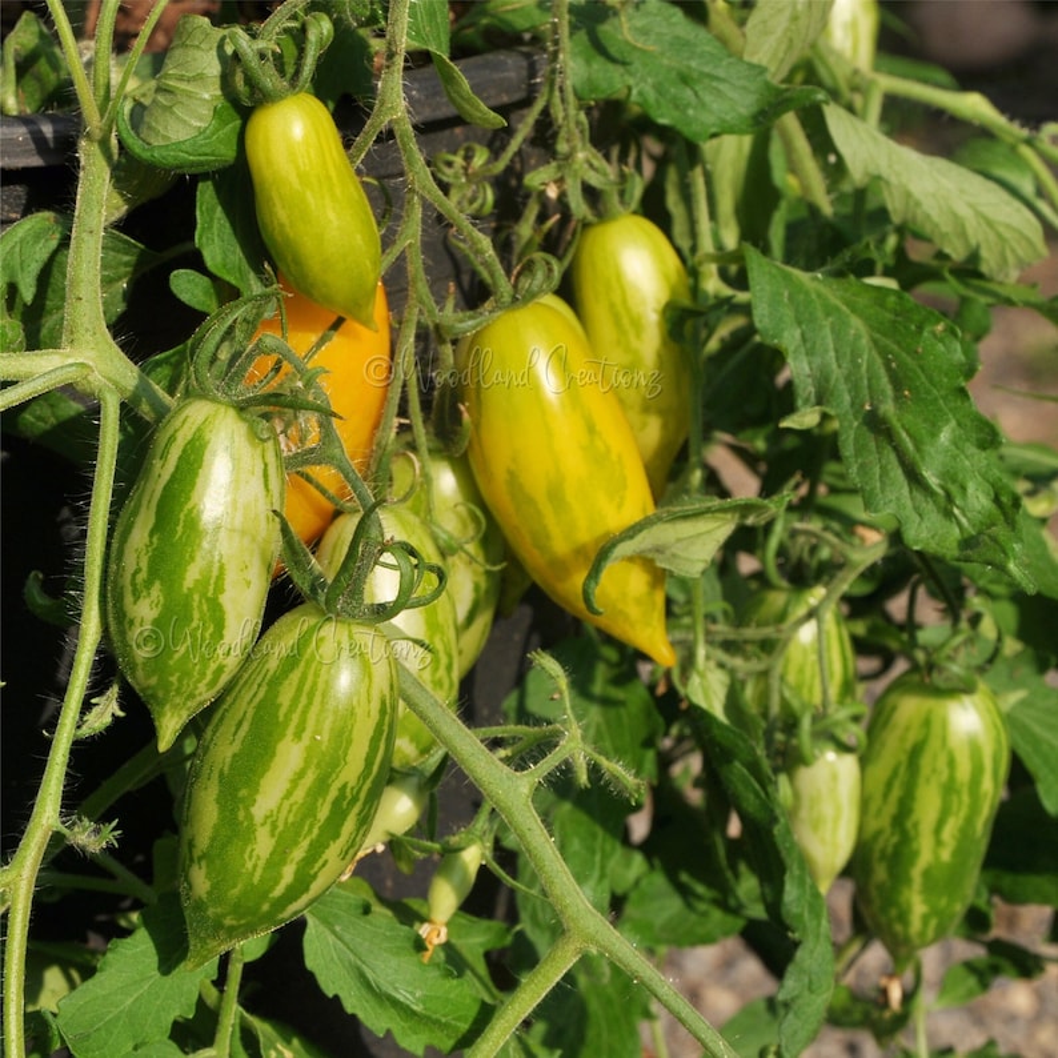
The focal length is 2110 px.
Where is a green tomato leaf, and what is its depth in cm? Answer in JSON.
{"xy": [898, 412], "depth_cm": 39.4}
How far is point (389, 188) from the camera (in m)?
0.41
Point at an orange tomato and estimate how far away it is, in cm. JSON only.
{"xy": [344, 392], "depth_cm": 38.6}
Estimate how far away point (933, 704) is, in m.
0.45
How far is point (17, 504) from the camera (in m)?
0.39
